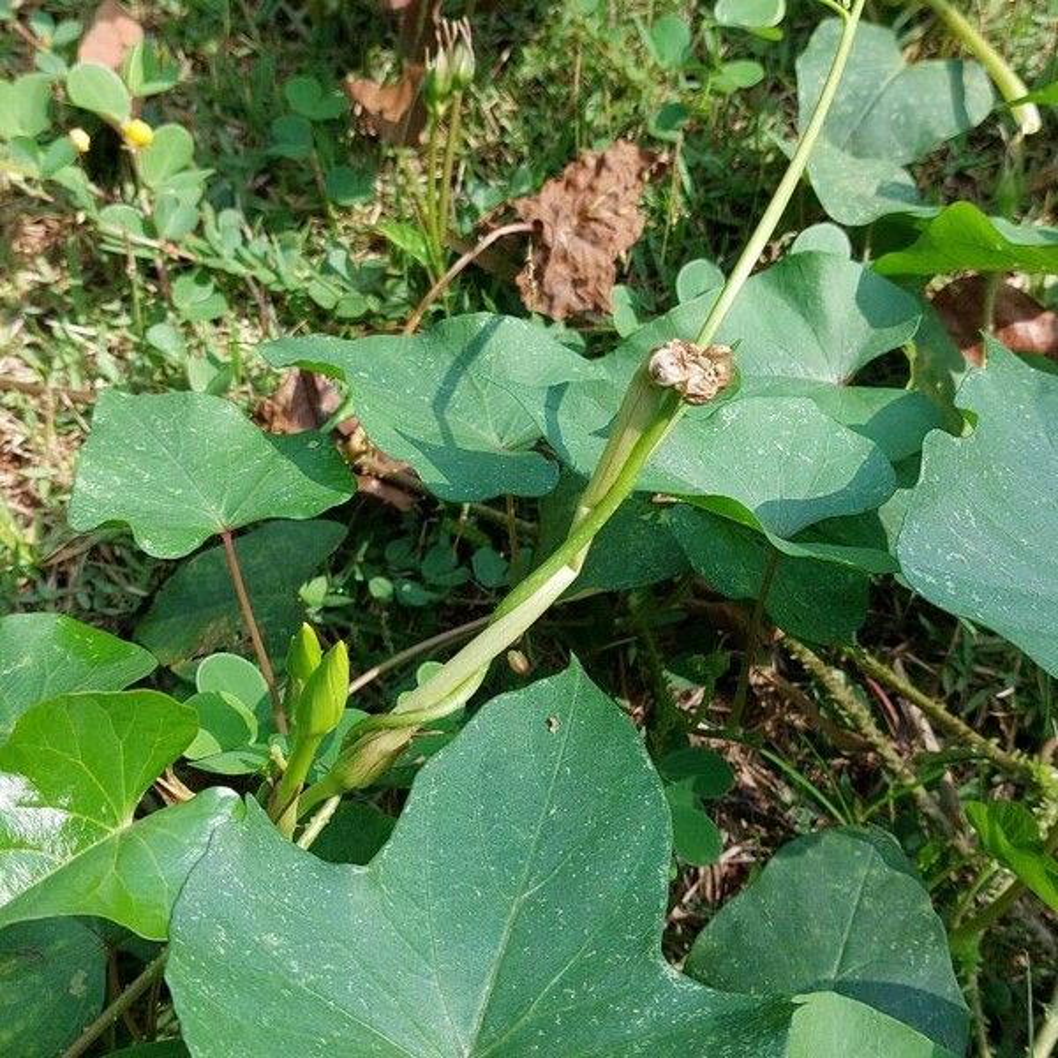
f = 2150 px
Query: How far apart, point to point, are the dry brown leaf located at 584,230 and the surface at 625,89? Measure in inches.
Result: about 1.7 inches
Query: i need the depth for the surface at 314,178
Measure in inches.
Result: about 17.7 inches
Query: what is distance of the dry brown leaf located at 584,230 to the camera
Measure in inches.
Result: about 16.9 inches
